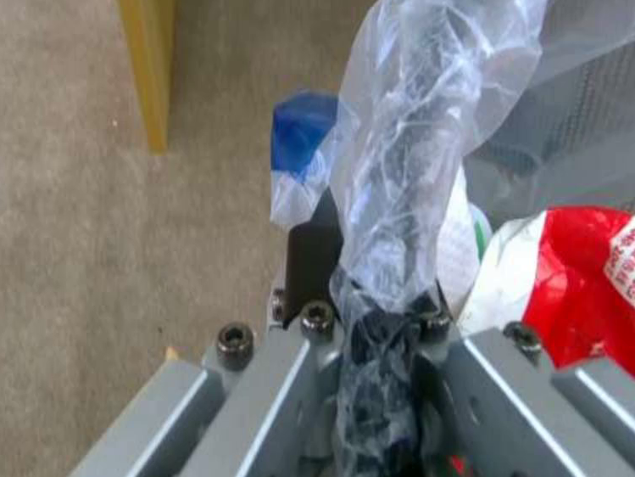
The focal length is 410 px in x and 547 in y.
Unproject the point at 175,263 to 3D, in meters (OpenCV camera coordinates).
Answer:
(-0.193, 0.025, 0.571)

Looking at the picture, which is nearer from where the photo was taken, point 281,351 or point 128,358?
point 281,351

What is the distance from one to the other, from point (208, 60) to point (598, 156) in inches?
26.30

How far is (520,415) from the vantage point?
75 millimetres

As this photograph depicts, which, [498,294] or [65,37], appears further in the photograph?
[65,37]

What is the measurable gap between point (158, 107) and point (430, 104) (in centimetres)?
56.2

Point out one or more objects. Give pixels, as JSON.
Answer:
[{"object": "clear plastic bag", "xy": [420, 123]}]

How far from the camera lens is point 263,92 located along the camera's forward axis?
2.374 feet

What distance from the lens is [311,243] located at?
13.3 centimetres

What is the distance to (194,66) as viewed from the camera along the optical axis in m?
0.72

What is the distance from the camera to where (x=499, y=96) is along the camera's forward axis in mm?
111

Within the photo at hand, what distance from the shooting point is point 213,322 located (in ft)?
1.79

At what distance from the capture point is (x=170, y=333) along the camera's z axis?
532 millimetres

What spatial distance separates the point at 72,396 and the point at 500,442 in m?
0.53

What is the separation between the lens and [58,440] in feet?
1.52

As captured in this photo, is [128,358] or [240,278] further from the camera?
[240,278]

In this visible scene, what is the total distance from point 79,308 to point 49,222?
0.371ft

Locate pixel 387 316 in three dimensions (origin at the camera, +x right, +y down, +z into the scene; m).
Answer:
(0.017, 0.014, 0.101)
